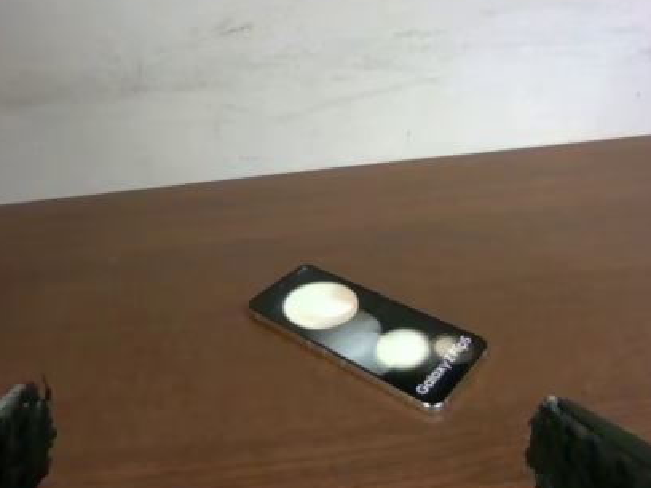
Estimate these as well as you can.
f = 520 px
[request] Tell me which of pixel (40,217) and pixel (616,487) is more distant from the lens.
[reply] Pixel (40,217).
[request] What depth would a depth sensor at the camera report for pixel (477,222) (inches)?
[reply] 19.2 inches.
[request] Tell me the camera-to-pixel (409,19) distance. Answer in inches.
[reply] 21.5 inches.
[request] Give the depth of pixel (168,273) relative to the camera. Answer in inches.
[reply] 18.0 inches.
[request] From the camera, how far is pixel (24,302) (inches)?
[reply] 17.2 inches.
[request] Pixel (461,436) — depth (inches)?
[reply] 11.4 inches.
